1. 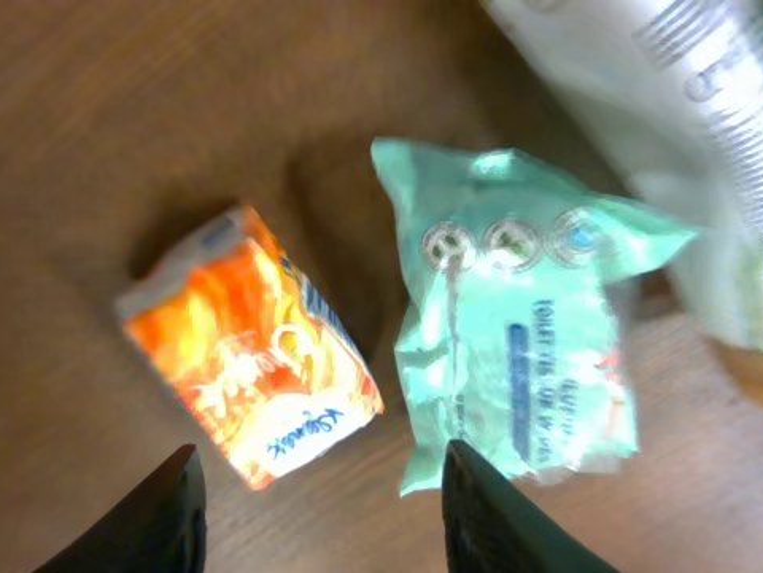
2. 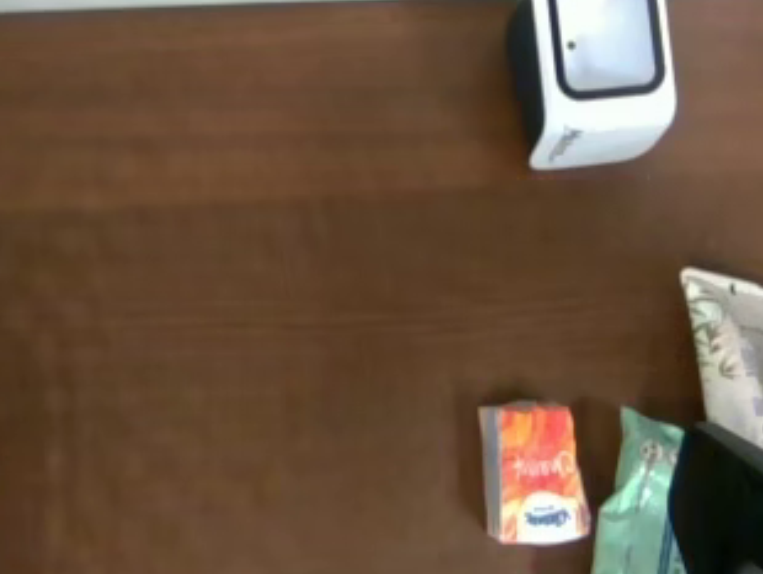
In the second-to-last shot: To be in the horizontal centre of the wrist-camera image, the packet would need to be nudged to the right.
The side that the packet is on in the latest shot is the right.
